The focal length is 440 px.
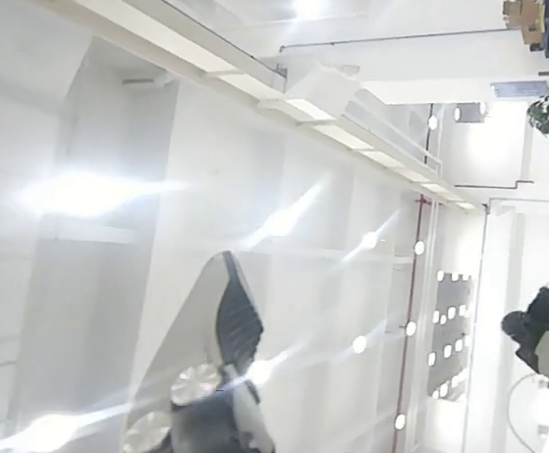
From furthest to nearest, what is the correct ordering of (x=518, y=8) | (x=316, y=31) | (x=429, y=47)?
(x=316, y=31)
(x=429, y=47)
(x=518, y=8)

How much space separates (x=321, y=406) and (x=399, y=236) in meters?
3.10

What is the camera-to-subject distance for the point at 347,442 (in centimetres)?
690.6

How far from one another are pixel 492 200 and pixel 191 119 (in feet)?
16.73

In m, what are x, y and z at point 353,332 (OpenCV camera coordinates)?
(1.247, 1.688, 7.018)

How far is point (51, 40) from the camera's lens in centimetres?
477.2

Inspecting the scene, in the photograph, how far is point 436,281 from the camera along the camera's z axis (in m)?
8.00

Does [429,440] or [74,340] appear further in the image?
[429,440]

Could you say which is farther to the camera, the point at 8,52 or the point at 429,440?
the point at 429,440

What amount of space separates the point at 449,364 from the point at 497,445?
5.395 feet

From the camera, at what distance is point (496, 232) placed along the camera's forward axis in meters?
7.27

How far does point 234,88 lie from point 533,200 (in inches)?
199.93

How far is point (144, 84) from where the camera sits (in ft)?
18.07

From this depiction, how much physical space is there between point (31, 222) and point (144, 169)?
1106 mm

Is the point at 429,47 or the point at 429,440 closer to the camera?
the point at 429,47

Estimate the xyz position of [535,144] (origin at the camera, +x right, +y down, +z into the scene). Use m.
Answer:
(4.513, -1.479, 6.776)

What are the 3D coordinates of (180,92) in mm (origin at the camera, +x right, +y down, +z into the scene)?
(-886, -1442, 5453)

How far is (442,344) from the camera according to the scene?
782.5 centimetres

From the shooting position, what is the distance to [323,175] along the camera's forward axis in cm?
668.7

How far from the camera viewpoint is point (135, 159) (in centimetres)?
549.9

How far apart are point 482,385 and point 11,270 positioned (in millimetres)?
6586

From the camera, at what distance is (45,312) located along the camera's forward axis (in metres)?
4.85

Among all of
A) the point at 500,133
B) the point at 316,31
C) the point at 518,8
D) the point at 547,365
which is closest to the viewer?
the point at 547,365
